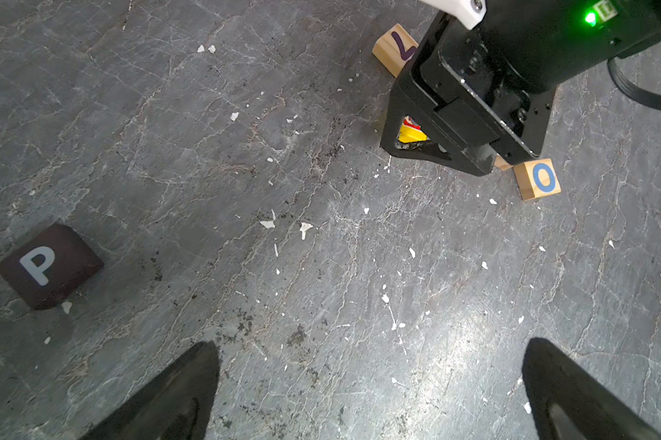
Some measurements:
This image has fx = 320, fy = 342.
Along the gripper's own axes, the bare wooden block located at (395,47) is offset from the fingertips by 20 mm right, 63 mm up and 217 mm forward.
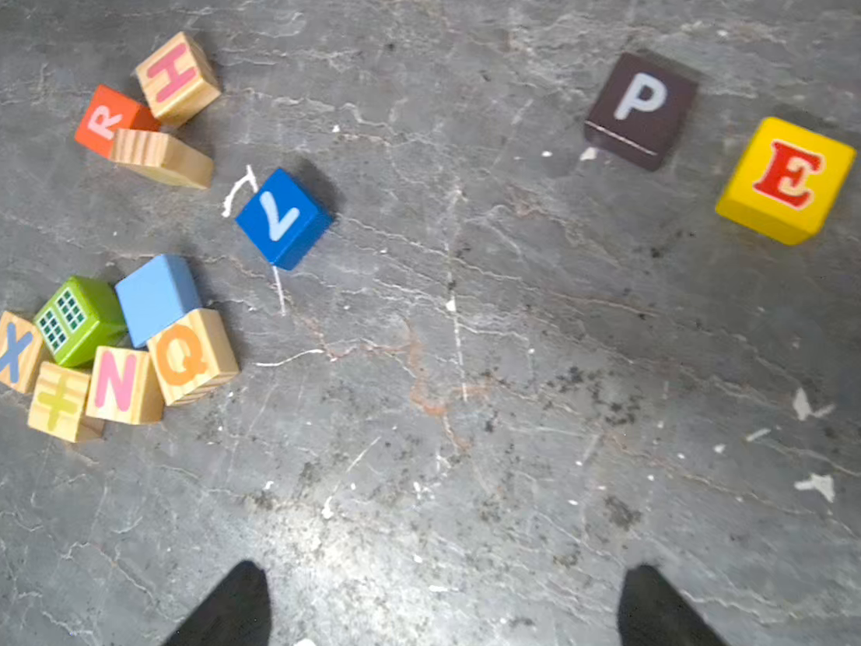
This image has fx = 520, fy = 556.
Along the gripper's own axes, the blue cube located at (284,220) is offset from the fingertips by 72 mm left, 13 mm up and 145 mm forward.
